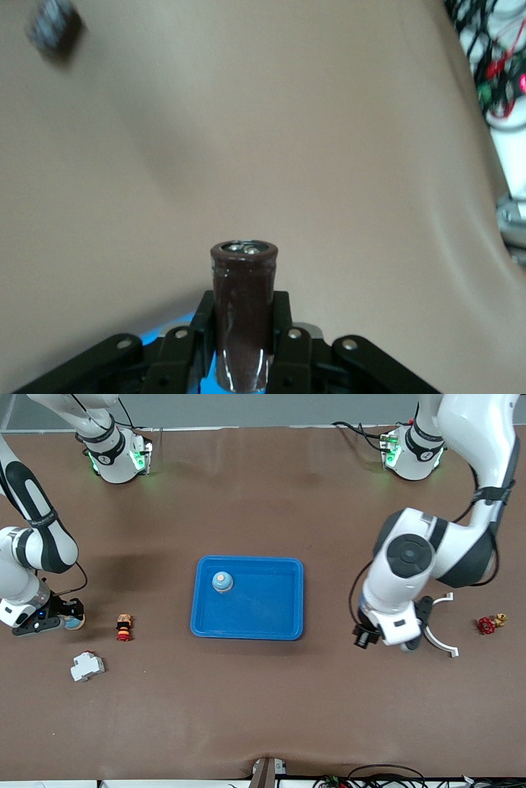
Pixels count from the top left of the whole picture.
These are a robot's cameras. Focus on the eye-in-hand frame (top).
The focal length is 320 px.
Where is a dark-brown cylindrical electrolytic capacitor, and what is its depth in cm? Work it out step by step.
Location: (244, 316)
Edges: (216, 317), (272, 317)
Size in pixels = 272 − 216 = 56 px
True size ≈ 2.4 cm
Depth = focal length × true size ÷ size in pixels = 320 × 2.4 ÷ 56 = 13.7 cm
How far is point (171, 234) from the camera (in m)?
0.339
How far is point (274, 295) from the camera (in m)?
0.154
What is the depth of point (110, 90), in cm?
32.0
